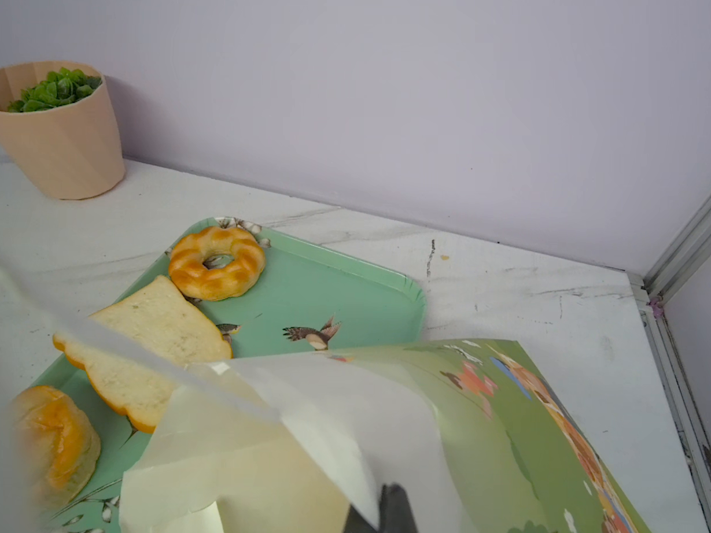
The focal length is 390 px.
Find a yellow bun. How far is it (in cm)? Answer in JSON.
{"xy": [52, 423], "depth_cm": 29.1}
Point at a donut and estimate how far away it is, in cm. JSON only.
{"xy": [203, 284], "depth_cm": 41.8}
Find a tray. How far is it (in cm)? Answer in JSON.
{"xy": [315, 284], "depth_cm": 46.7}
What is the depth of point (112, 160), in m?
0.519
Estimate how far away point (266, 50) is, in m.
0.473
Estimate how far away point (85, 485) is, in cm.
30.6
